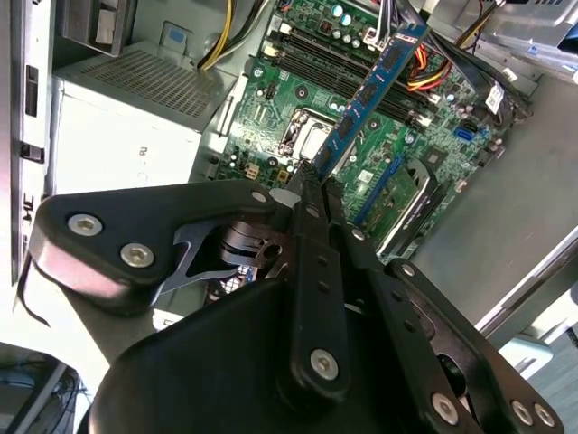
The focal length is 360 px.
Between the spot at pixel column 44, row 400 and the spot at pixel column 102, row 153, the greater distance from the camera belongs to the spot at pixel column 44, row 400.
In this image, the depth of the stick seen at column 379, row 81 is roughly 6 inches.
The camera is separated from the spot at pixel column 540, row 220 by 11 inches.
Relative to the camera, the spot at pixel column 526, row 89 sits at a depth of 13 inches.
